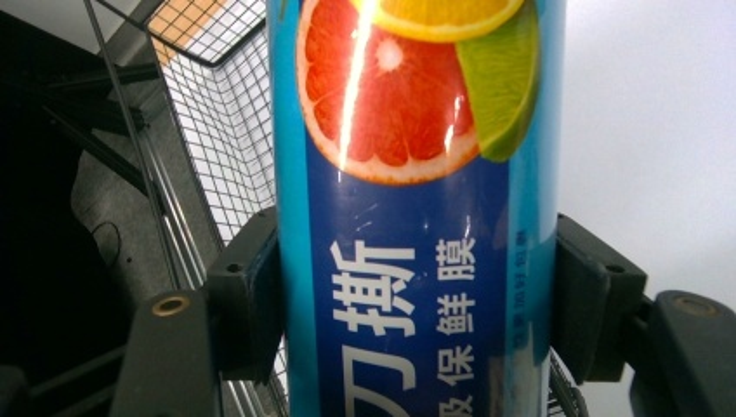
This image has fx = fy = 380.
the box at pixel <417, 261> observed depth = 0.062 meters
